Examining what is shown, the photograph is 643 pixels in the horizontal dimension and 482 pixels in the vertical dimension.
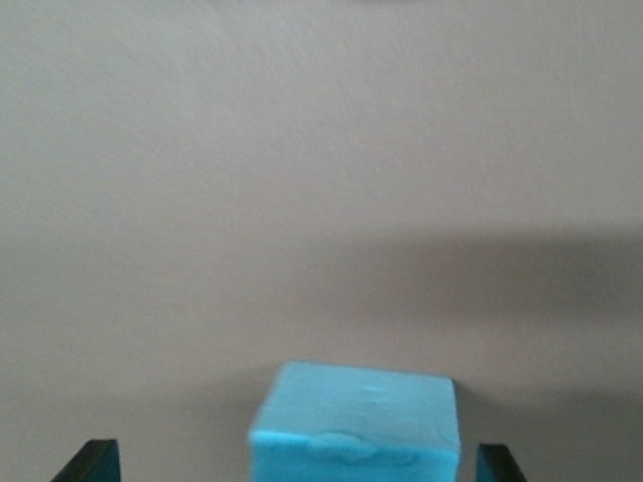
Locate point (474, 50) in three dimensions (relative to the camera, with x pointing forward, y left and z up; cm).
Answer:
(20.8, -5.3, 6.6)

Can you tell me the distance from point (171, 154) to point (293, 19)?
0.07m

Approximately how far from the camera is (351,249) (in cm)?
22.5

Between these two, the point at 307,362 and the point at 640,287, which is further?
the point at 307,362

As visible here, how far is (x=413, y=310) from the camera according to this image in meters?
0.23

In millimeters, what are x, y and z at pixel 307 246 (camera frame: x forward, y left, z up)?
(228, 5, -2)

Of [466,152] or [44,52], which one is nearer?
[466,152]

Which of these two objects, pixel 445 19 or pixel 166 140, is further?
pixel 166 140

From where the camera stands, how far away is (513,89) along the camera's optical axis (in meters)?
0.21

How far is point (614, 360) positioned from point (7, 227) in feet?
0.79

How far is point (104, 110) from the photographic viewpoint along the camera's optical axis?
0.23 meters

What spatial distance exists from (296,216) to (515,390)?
0.10m

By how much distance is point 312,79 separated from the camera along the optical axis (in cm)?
21.9

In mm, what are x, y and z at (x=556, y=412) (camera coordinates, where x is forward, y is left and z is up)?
(220, -87, -63)

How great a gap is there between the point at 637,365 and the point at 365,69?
0.473 ft

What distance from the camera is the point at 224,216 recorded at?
0.23 m

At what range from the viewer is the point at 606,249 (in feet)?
0.69

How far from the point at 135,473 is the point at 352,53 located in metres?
0.19

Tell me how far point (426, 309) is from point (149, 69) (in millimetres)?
137

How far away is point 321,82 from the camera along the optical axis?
218 mm

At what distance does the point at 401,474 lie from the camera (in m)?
0.17
